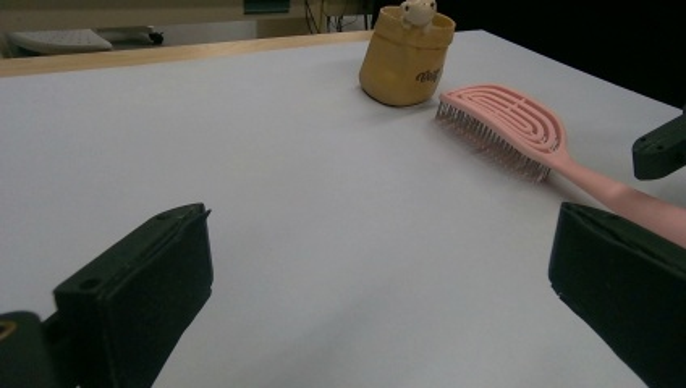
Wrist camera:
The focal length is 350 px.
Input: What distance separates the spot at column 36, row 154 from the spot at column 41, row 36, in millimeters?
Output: 1763 mm
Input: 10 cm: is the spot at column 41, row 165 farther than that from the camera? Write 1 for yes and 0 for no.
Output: 1
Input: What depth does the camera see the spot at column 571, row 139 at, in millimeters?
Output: 358 mm
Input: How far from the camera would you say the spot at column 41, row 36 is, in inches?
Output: 57.8 in
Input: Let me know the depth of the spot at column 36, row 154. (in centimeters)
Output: 22.4 cm
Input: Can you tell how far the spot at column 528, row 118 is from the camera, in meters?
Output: 0.298 m
